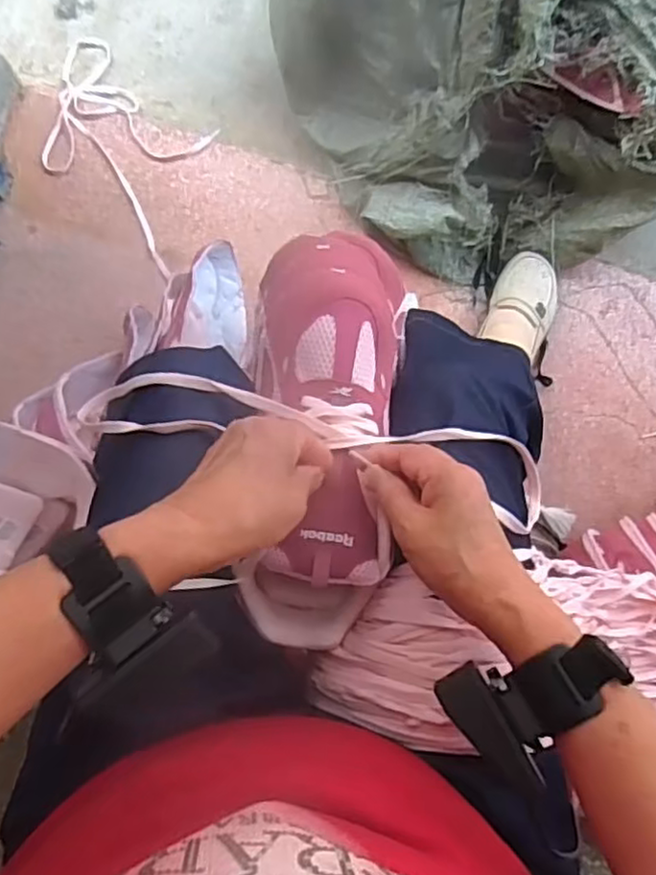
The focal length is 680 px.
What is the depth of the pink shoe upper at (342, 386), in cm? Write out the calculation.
Endpoints: (342, 231), (306, 649)
True size ≈ 29.3 cm
Size in the image = √((342 − 306)² + (649 − 231)²) = 420 px
Distance = focal length × true size / size in the image = 680 × 29.3 / 420 = 47.4 cm
